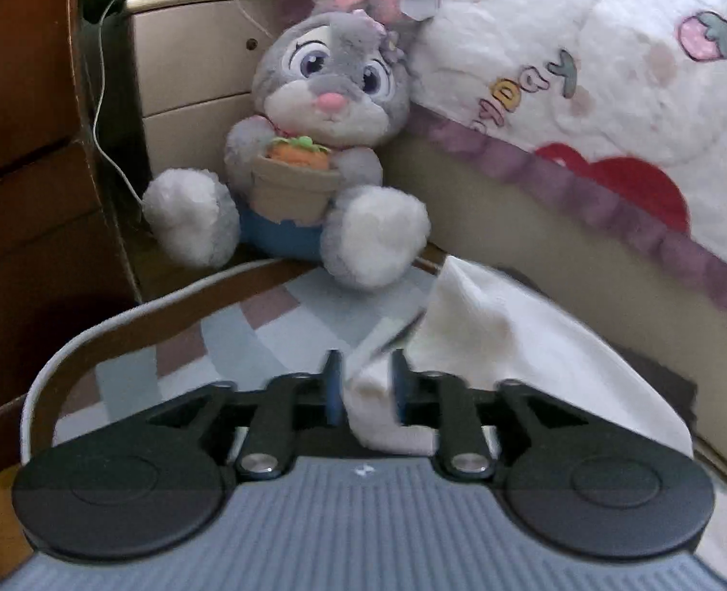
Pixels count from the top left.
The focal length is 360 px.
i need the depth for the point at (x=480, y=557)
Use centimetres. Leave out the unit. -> 4.1
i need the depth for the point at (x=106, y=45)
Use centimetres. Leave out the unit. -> 28.3
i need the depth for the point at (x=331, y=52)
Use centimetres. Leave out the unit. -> 33.5
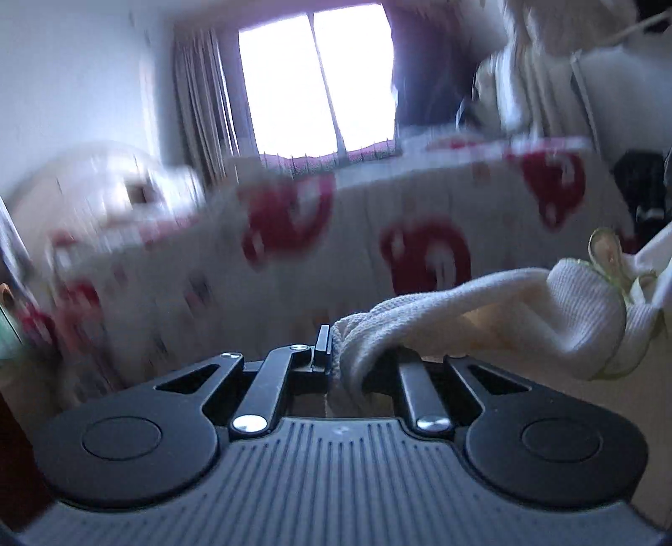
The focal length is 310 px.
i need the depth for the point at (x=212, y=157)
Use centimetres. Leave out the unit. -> 192.7
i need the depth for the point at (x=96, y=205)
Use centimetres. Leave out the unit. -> 106.7
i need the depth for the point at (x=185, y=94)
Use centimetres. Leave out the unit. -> 178.1
